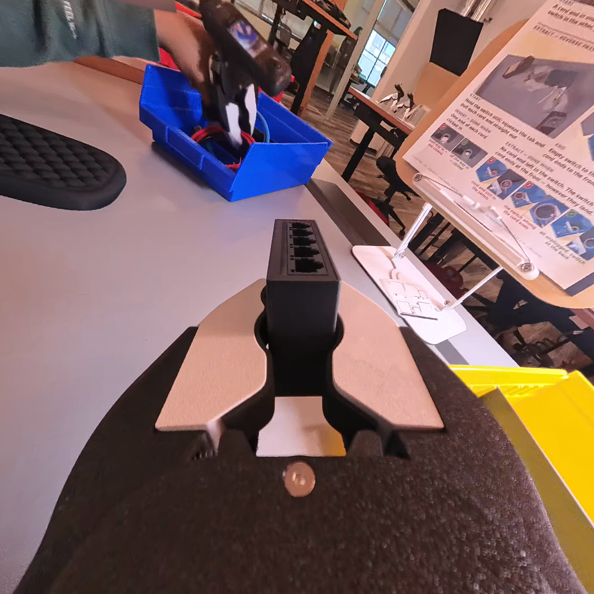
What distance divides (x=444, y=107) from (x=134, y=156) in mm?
470

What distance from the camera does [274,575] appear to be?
0.039m

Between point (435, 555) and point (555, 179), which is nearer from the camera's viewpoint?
point (435, 555)

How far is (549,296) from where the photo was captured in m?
0.308

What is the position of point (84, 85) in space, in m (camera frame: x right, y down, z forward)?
(-0.385, -0.383, 0.474)

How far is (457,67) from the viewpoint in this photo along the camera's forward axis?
155.7 centimetres

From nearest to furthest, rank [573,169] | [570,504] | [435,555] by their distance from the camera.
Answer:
1. [435,555]
2. [570,504]
3. [573,169]

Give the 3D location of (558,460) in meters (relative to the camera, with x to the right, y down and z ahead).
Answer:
(0.314, 0.196, 0.306)

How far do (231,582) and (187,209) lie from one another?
1.299 ft

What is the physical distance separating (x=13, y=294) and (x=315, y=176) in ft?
2.076

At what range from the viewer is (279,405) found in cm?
23.7

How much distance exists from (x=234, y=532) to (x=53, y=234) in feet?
1.068

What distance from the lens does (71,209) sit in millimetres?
281

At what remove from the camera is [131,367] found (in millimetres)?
207

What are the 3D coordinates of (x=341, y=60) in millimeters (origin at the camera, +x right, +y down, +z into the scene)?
(865, -4528, 4957)

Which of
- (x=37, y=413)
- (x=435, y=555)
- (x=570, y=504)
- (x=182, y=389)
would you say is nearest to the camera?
(x=435, y=555)

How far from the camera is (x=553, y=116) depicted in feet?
1.018

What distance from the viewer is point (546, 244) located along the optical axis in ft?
1.008

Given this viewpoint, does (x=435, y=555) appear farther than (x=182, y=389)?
No

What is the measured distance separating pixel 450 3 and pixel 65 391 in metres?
6.044

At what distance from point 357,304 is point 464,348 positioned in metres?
0.427

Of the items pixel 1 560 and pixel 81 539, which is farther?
pixel 1 560

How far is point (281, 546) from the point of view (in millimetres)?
41
